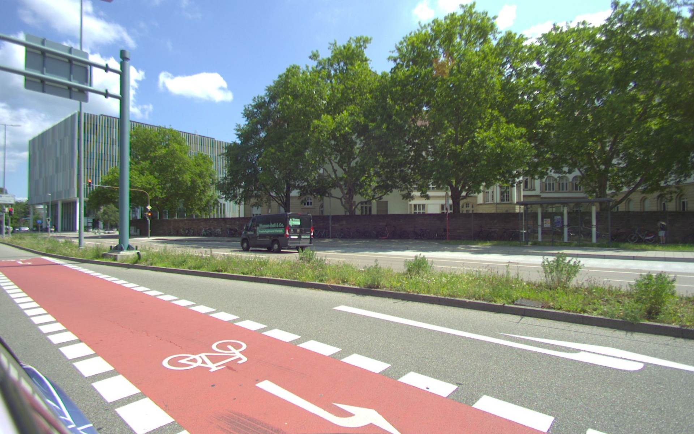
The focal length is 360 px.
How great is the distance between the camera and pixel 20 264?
1332 centimetres

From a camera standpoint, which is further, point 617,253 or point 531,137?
point 531,137

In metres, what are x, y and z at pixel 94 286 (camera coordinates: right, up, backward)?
(-5.76, -1.59, -8.41)

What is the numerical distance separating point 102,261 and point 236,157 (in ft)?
76.9

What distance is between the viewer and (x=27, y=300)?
703cm

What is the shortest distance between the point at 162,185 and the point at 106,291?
4738 centimetres

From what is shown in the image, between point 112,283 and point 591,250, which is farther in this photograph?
point 591,250

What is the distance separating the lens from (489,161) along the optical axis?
23.4m

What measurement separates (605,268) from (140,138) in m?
58.1

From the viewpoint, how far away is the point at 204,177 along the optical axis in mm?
52819

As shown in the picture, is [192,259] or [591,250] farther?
[591,250]

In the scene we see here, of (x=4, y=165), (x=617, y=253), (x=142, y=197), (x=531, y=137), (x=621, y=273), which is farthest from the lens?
(x=142, y=197)

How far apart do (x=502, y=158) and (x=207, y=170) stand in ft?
155

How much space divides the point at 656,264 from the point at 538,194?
48.8 metres

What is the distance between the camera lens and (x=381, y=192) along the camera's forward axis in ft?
127

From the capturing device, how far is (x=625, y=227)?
26239mm

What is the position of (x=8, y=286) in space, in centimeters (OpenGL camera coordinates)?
(-793, -163, -857)

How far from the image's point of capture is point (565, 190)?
61.6 metres

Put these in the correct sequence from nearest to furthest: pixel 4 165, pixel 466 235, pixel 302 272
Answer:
pixel 302 272 → pixel 466 235 → pixel 4 165

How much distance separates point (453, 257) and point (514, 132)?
32.2ft

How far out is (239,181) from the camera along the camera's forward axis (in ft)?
121

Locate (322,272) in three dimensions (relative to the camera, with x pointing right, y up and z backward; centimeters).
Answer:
(-45, -133, -865)

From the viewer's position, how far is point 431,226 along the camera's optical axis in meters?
31.0
